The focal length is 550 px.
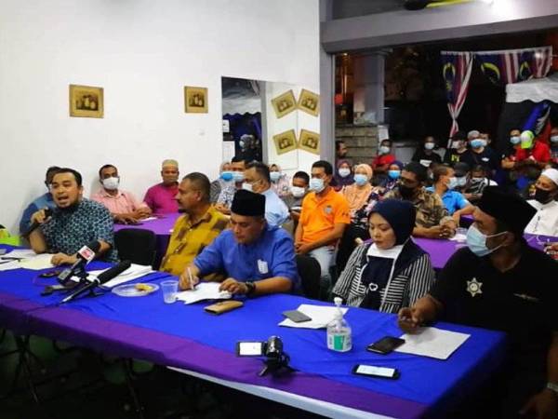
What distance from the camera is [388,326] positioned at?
2.15 m

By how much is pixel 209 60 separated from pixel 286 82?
139cm

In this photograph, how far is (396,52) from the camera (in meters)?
12.3

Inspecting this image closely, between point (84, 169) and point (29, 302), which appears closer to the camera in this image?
point (29, 302)

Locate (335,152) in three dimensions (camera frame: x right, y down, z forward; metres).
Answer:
(0.99, -1.01, 9.73)

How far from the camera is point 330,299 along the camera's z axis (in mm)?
3373

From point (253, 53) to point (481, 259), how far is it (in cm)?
568

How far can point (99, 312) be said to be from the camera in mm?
2439

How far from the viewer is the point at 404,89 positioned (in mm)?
12836

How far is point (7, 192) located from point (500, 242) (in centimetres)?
442

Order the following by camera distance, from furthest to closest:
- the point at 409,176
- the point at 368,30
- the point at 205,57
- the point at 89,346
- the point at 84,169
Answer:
1. the point at 368,30
2. the point at 205,57
3. the point at 84,169
4. the point at 409,176
5. the point at 89,346

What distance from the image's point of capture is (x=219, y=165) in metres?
7.03

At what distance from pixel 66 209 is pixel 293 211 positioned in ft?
8.17

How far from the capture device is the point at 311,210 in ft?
16.1

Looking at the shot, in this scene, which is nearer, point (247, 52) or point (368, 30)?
point (247, 52)

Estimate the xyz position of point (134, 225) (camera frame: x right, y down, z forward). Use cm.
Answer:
(-136, 15, 517)

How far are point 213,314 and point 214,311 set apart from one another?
0.01m

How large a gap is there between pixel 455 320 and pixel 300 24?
6.49 meters

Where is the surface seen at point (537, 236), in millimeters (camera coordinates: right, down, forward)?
(1944, 207, 4145)

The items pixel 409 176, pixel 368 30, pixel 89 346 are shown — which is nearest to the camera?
pixel 89 346

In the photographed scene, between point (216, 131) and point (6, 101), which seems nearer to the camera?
point (6, 101)

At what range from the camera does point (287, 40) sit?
783cm

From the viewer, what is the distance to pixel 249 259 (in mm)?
2908
